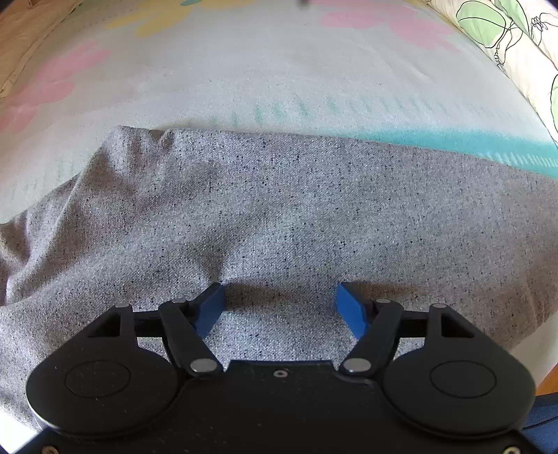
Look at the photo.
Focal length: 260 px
Is the spot at x=237, y=355 farther from the camera than the spot at x=354, y=81? True or false?
false
Say whether the spot at x=293, y=130 sits closer to the lens than the spot at x=404, y=289 does. True or false?
false
What's the distance from my viewpoint to the spot at x=272, y=295?
Judging by eye, the spot at x=272, y=295 is 13.9cm from the camera.
What's the distance from my viewpoint to the spot at x=388, y=293?
The camera is separated from the spot at x=388, y=293 by 14.5cm.
I want to know how far the spot at x=180, y=175 is from the camera.
The range from the camera to the spot at x=180, y=175 is 15.8cm.
